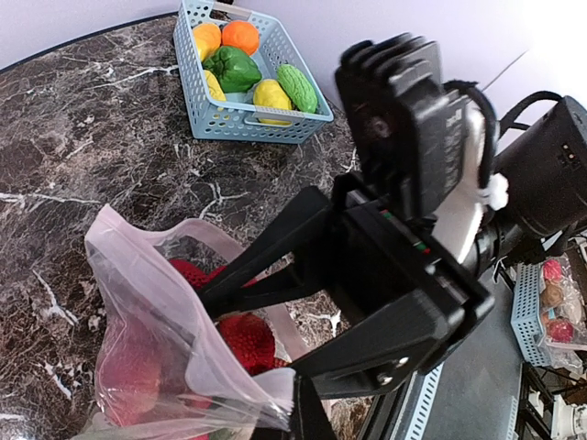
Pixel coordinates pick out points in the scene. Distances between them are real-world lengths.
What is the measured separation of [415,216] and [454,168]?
21 mm

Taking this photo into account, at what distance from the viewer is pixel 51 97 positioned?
1.056 feet

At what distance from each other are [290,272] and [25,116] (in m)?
0.391

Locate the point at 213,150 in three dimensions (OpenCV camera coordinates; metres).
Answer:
(-0.101, -0.098, 0.426)

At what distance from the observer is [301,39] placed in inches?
26.31

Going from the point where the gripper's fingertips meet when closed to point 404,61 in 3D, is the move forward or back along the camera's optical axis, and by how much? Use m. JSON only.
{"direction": "back", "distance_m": 0.026}

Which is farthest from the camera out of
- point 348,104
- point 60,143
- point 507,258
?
point 60,143

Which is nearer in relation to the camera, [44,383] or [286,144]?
[44,383]

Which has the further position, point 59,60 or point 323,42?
point 323,42

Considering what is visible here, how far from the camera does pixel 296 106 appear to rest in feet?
1.585

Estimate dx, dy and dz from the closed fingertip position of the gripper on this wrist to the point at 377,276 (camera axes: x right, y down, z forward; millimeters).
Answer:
(38, -30, 40)

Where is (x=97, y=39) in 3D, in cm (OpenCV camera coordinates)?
(-31.8, -30.6, 40.4)

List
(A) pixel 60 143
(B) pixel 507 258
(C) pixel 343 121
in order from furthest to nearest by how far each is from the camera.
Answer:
(C) pixel 343 121
(A) pixel 60 143
(B) pixel 507 258

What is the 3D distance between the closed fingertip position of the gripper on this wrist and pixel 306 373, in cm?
0.9

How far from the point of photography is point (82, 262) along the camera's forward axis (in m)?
0.272

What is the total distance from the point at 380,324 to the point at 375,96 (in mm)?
74

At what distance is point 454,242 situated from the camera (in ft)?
0.392

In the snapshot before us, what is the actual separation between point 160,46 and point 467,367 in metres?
0.829

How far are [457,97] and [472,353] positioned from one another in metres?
0.642

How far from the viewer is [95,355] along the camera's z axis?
0.241m

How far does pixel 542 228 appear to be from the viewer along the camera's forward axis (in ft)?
0.416

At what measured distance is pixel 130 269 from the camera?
0.334ft

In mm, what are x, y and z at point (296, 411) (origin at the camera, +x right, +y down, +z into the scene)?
(3, 48, 70)

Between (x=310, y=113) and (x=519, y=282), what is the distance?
0.764 m

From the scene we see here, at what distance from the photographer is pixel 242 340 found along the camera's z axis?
0.502ft

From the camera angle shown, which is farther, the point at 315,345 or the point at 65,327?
the point at 315,345

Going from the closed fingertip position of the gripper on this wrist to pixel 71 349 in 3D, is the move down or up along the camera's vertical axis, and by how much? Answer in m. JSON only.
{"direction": "down", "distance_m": 0.066}
